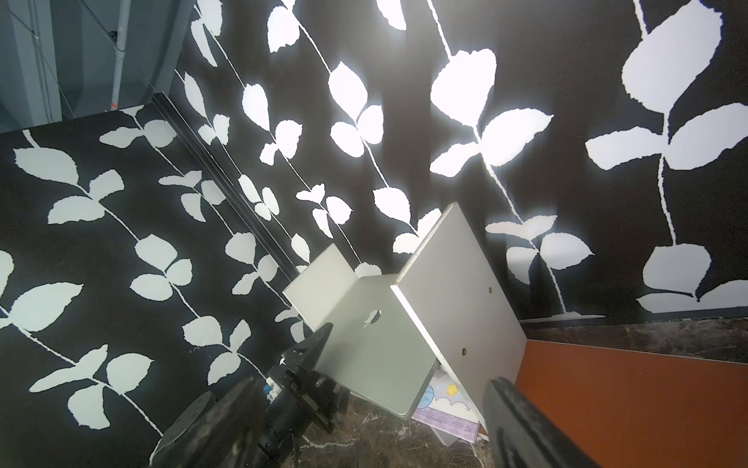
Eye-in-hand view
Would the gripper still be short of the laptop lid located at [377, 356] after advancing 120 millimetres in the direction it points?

yes

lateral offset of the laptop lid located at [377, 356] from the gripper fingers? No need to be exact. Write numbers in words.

right: seven millimetres

